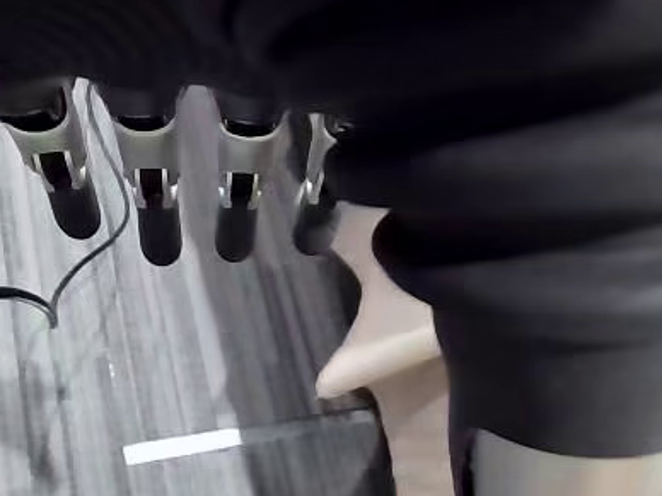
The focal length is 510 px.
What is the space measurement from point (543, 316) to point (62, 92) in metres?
0.101

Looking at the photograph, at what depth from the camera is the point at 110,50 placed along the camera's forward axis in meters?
0.070

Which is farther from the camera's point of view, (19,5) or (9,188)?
(9,188)

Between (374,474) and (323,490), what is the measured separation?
7.2cm

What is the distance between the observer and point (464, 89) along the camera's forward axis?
5.2 cm

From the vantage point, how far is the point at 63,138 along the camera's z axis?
124mm

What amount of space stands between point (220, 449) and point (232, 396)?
66 mm

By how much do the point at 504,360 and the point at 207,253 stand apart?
65.1cm

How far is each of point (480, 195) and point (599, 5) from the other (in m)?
0.017

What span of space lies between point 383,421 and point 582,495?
60.4cm

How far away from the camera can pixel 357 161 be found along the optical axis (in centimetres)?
6.4

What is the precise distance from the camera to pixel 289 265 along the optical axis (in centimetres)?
72.4

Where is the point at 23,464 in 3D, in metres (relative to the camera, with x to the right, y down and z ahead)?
(-0.330, 0.231, 0.492)

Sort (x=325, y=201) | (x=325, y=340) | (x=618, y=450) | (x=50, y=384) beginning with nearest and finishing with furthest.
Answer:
1. (x=618, y=450)
2. (x=325, y=201)
3. (x=50, y=384)
4. (x=325, y=340)

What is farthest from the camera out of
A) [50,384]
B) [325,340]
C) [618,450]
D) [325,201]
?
[325,340]

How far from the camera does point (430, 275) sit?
6.4cm

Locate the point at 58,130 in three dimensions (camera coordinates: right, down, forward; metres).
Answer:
(-0.064, -0.028, 0.120)

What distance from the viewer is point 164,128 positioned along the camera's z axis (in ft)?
0.459

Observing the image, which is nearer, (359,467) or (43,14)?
(43,14)

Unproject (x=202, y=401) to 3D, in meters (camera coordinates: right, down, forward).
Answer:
(-0.156, 0.186, 0.595)

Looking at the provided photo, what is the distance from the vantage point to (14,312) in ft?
1.825

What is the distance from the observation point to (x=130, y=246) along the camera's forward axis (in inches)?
25.49
